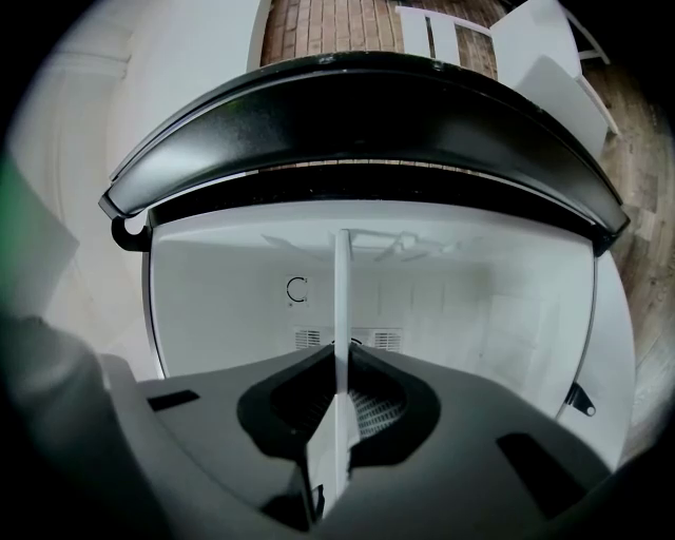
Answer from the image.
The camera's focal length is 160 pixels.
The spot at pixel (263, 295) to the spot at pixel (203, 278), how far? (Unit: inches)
4.8 inches

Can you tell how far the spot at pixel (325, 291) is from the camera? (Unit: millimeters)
276 millimeters

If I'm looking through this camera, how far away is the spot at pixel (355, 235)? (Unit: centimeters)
10.1 centimeters

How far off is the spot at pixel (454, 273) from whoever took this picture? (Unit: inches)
10.0 inches

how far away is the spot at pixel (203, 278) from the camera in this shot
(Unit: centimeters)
24.2 centimeters

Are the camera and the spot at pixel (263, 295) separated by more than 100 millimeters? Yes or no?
yes

